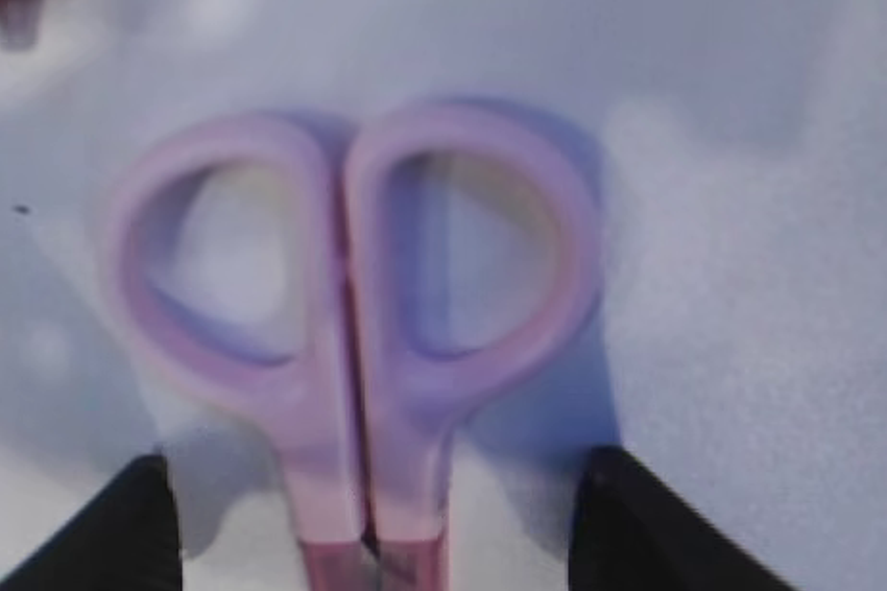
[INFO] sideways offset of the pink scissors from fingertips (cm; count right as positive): -0.1
